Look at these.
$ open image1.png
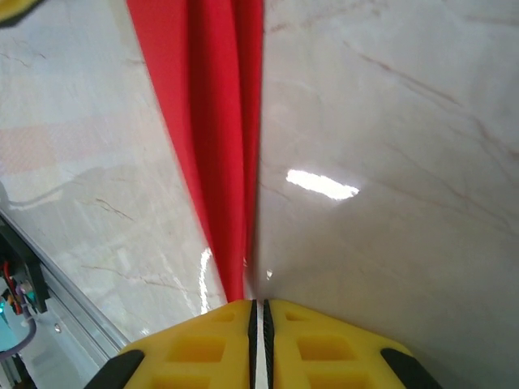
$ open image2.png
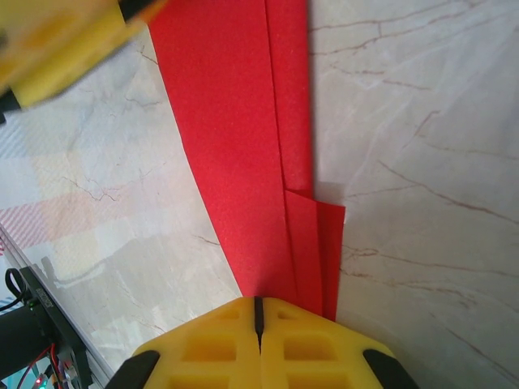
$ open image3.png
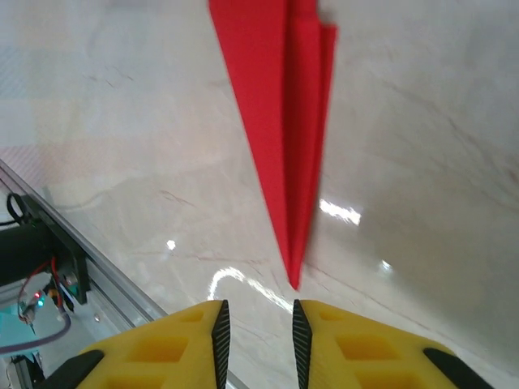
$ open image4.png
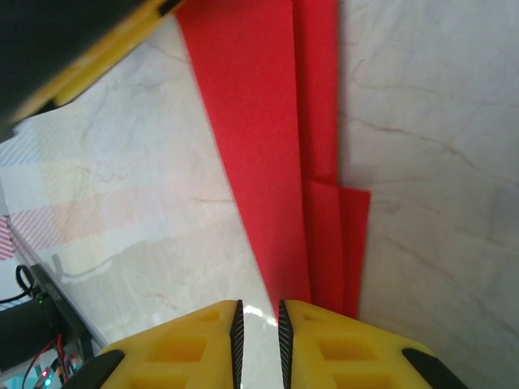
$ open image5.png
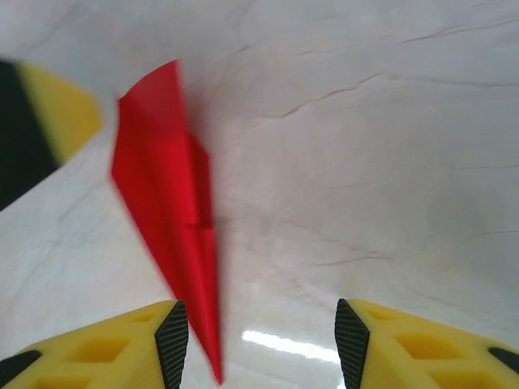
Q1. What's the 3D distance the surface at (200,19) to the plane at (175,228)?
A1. About 14.0 cm apart.

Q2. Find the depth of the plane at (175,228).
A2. About 19.7 cm from the camera.

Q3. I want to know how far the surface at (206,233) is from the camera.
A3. The camera is 19.1 cm from the surface at (206,233).

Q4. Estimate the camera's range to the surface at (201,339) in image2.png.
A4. Depth: 6.9 cm.

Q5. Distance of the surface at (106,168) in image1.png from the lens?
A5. Looks like 13.4 cm.

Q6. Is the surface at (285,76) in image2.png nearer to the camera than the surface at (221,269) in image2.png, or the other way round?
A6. The surface at (285,76) in image2.png is nearer.

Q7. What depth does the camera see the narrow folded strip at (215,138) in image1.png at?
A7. 8.2 cm.

